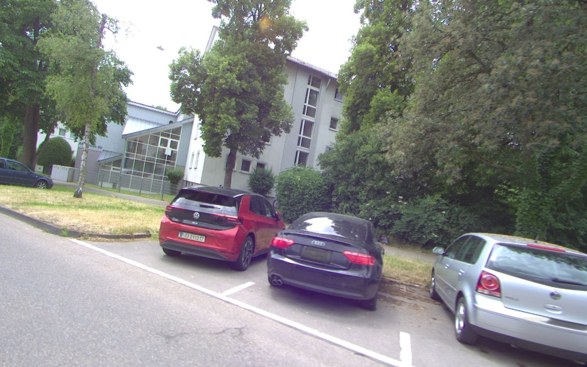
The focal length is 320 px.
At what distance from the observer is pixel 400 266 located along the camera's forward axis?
29.0 ft

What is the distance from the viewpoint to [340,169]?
52.6 feet

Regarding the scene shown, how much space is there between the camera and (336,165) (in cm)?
1656

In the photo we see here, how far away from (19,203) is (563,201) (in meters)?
13.9

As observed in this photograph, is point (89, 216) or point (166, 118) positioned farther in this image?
point (166, 118)

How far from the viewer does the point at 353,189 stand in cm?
1540

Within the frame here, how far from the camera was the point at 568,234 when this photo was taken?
448 inches

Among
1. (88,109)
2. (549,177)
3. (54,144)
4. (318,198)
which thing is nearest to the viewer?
(549,177)

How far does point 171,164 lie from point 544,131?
1318 inches

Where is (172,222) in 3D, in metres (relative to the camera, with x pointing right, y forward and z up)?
(-2.27, 5.94, -0.71)

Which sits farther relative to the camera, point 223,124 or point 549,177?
point 223,124

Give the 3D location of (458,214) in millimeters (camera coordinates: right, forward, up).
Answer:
(6893, 13366, -1253)

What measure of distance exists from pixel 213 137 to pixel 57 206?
9.72 m

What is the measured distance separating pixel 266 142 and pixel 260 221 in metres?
20.1

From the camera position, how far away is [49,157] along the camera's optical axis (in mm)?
30623

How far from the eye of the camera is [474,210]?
13858mm

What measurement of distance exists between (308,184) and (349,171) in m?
2.16

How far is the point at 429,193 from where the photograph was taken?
1451 centimetres

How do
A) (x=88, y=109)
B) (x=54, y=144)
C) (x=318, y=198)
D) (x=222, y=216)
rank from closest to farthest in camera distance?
(x=222, y=216)
(x=88, y=109)
(x=318, y=198)
(x=54, y=144)

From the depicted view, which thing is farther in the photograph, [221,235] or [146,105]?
[146,105]

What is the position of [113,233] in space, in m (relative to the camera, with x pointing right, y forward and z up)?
(-4.05, 7.12, -1.09)

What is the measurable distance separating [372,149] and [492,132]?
8.44 metres

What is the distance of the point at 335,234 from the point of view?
4.91 meters
